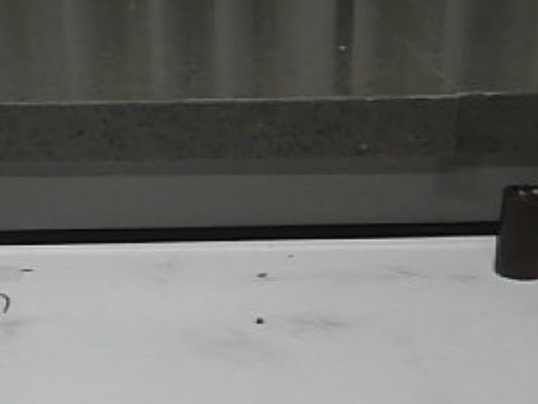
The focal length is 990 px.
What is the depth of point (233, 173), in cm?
65.4
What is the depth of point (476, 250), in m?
0.64
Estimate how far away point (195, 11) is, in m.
1.30
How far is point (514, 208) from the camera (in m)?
0.58
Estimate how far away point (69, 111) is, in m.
0.62
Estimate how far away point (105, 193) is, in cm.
65.8
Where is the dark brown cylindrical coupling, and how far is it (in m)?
(526, 214), 0.575 m
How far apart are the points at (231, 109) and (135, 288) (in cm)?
13.0
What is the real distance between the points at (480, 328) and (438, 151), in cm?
14.6
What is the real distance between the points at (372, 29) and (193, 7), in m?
0.24
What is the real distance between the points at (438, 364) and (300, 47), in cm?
83.3
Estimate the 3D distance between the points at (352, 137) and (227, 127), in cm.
7.9
